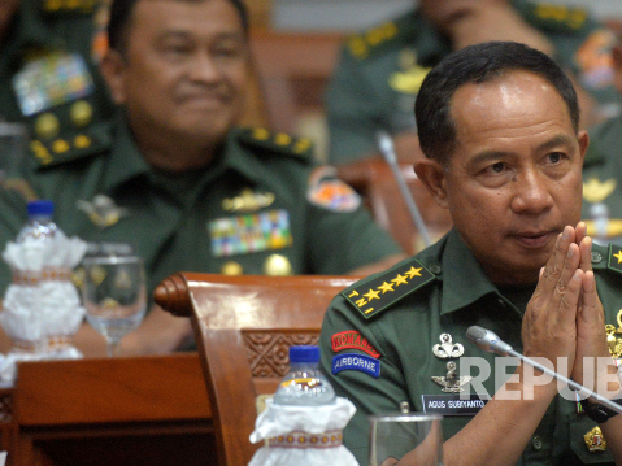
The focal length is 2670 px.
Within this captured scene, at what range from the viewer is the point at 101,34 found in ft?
26.4

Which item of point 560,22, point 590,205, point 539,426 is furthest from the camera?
point 560,22

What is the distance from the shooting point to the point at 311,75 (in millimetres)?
9007

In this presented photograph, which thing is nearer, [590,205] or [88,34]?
[590,205]

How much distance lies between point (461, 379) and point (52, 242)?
5.48ft

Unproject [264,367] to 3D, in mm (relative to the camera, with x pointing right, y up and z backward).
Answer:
(-74, -215, -4256)

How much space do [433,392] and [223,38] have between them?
2.85 metres

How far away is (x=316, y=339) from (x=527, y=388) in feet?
3.19

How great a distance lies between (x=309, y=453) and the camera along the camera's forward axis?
282 centimetres

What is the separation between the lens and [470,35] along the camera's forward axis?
7894mm

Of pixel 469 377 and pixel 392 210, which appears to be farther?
pixel 392 210

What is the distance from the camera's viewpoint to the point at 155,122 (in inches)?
256

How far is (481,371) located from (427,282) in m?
0.19

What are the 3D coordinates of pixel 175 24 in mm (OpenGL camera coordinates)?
(-329, 509, -6507)

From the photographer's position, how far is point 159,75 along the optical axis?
648cm

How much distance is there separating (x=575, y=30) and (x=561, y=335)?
5.13 m

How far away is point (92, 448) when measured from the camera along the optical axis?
4920 millimetres

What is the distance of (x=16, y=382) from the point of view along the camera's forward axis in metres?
4.74

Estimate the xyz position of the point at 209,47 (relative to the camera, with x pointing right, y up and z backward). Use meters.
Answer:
(-0.25, 0.45, -6.52)

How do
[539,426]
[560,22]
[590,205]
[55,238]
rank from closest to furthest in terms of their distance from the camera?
[539,426], [55,238], [590,205], [560,22]

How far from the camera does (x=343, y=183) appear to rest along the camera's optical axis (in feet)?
21.7

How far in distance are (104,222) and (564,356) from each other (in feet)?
10.4

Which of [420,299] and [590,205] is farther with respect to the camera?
[590,205]
